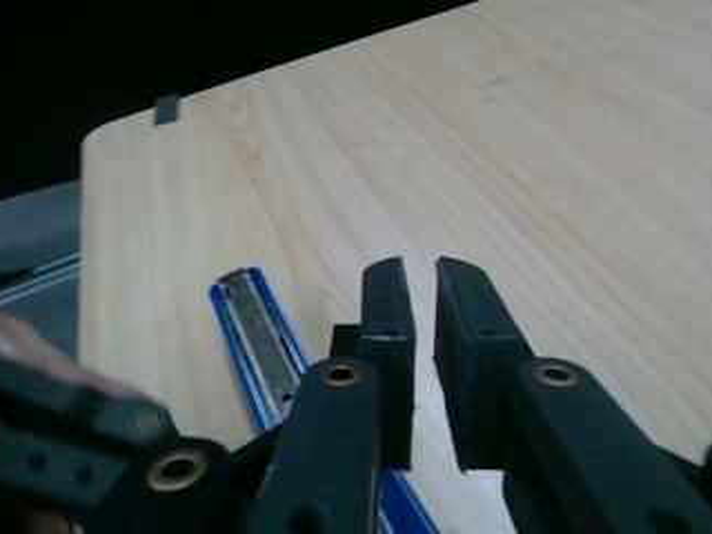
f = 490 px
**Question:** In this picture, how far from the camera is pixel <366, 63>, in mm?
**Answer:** About 425 millimetres.

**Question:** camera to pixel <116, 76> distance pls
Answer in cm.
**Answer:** About 110 centimetres.

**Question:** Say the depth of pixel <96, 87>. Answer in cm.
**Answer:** About 112 centimetres.

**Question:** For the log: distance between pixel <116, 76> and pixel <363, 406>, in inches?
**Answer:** About 49 inches.

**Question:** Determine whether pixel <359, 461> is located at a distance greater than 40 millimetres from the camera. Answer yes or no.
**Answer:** Yes.

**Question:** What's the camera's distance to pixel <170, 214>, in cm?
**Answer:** About 32 centimetres.

